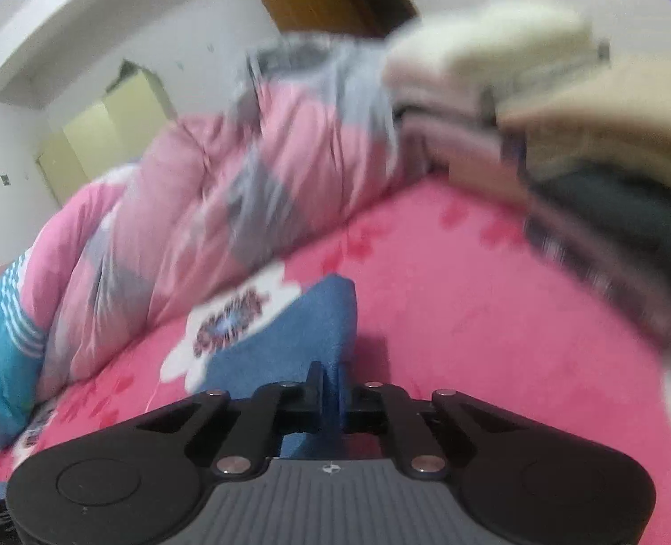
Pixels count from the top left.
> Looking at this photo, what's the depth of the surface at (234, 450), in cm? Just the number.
5.9
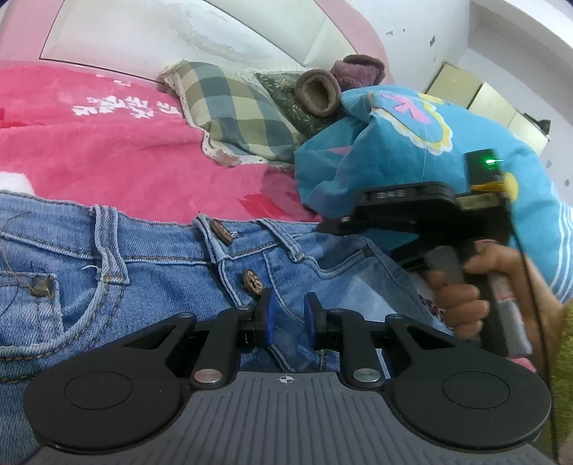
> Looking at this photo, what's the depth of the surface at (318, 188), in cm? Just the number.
33.5
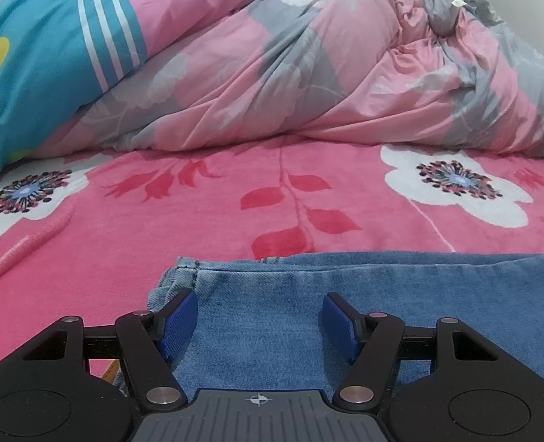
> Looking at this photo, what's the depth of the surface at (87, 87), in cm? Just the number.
35.5
